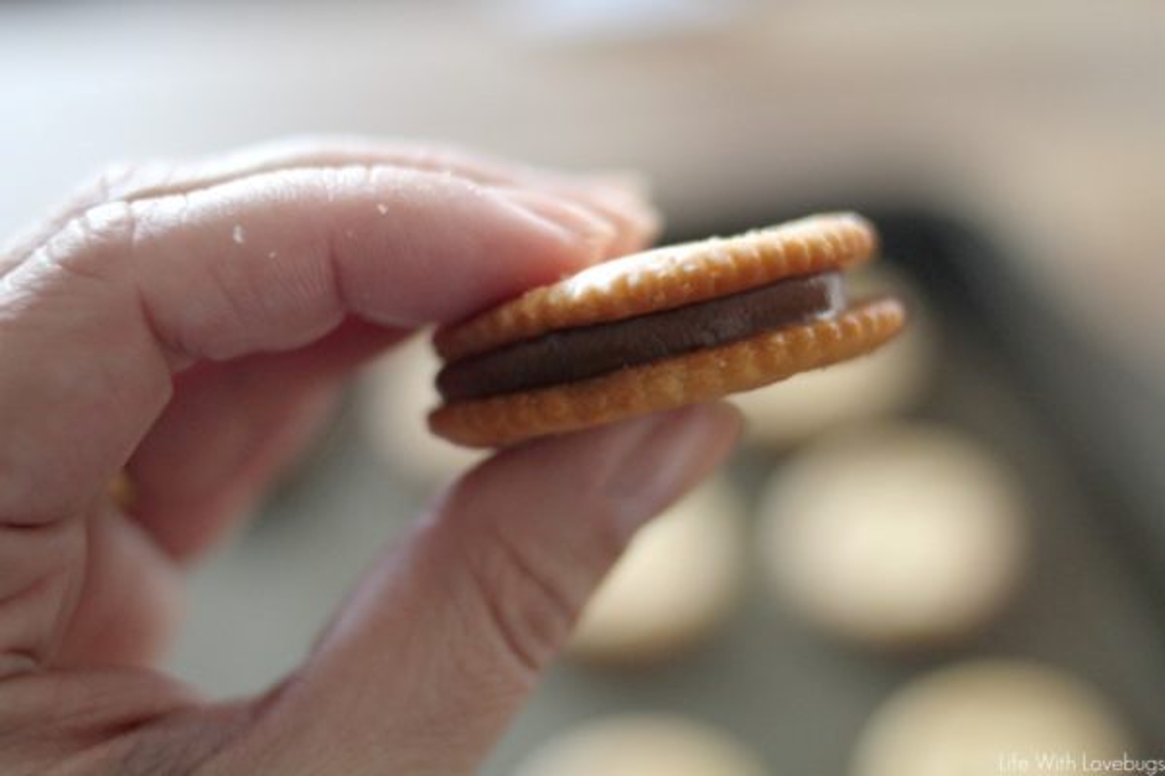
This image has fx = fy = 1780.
### Looking at this photo, what's the depth of the round cracker seen at 670,381?
16.5 centimeters

### Quick one: how much further out is the spot at 880,524 than the spot at 65,295?
15.1 centimeters

### Does the gap between the lens and the round cracker in background seen at 894,534 exceed 40 centimeters? Return a boolean.
false

### What's the depth to the spot at 727,569?
31.4 centimeters

### The spot at 620,614 and the melted chocolate filling: which is further from the camera?
the spot at 620,614

### Now find how far the round cracker seen at 670,381 is from the melted chocolate filling seen at 639,338.
0.7 centimeters

